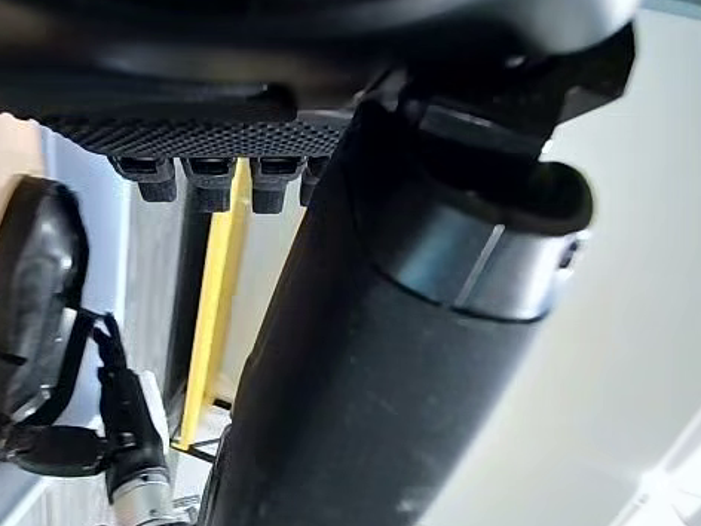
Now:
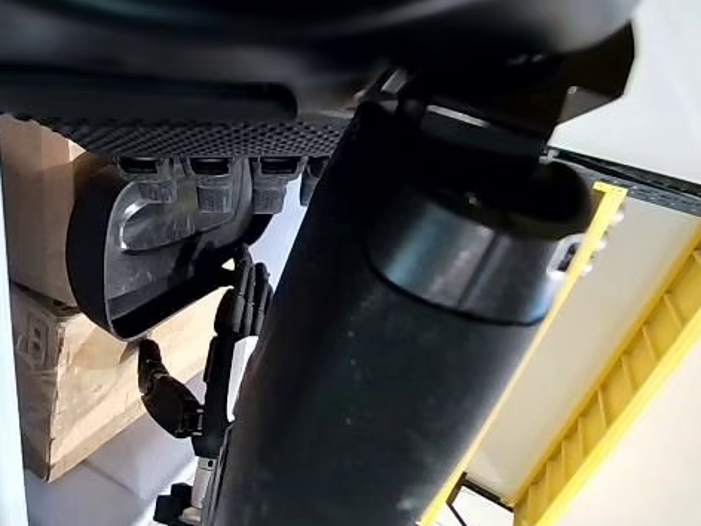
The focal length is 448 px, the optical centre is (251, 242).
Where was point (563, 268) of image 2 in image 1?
on the gripper
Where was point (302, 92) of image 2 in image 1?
on the gripper
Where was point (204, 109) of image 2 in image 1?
on the gripper
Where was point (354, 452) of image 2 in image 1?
on the gripper
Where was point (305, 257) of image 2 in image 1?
on the gripper
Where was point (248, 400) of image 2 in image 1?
on the gripper
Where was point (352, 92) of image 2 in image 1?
on the gripper
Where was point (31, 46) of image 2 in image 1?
on the gripper
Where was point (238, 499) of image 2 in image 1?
on the gripper
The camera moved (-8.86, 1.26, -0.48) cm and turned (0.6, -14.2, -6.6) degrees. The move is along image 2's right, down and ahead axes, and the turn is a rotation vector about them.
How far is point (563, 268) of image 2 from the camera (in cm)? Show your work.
Match in image 1: it moves with the camera, so can't triangulate
Depth ≈ 5.6 cm
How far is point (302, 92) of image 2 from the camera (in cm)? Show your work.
Match in image 1: it moves with the camera, so can't triangulate
Depth ≈ 6.1 cm
